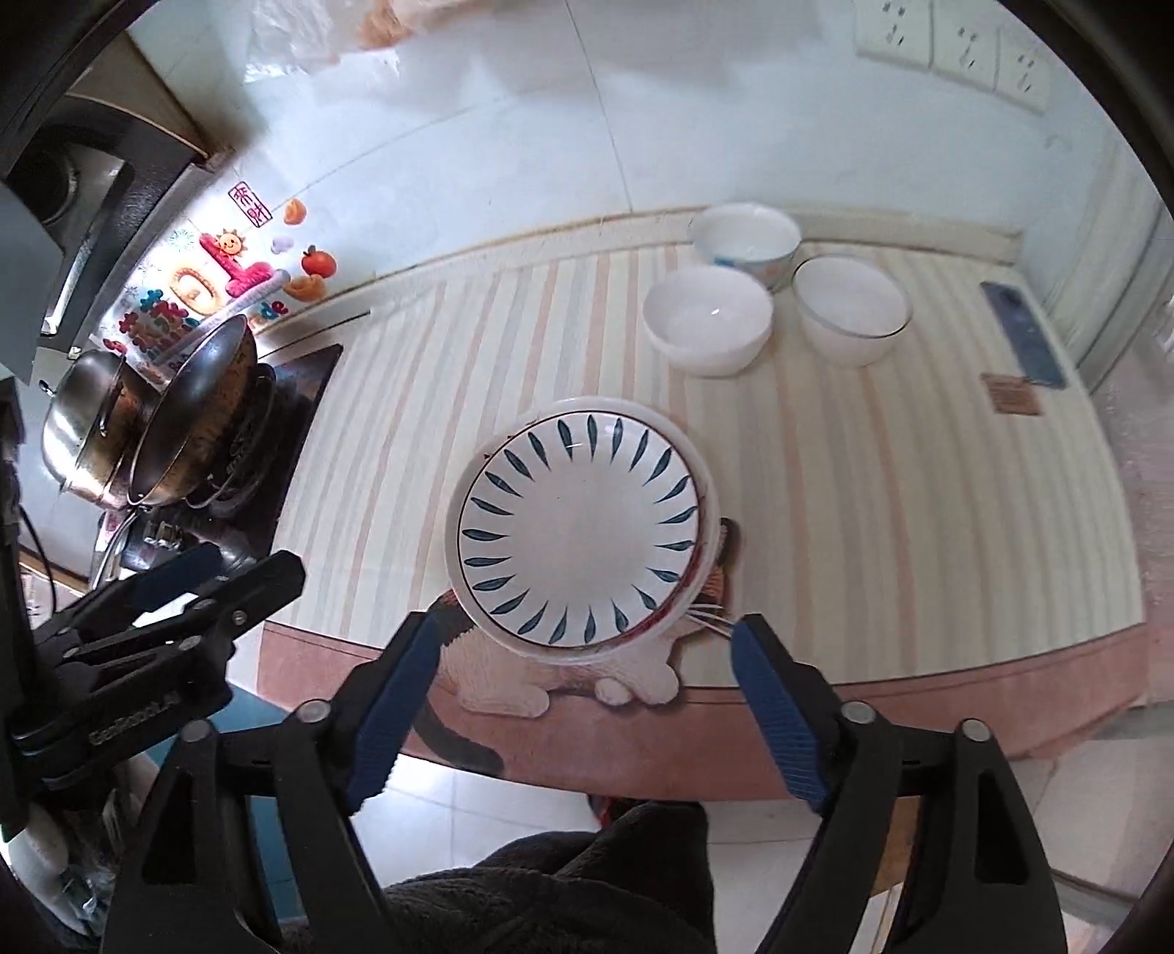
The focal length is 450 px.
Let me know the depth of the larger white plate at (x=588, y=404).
I'd estimate 36.2 centimetres.

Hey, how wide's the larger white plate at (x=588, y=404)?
About 20.5 centimetres, judging by the image.

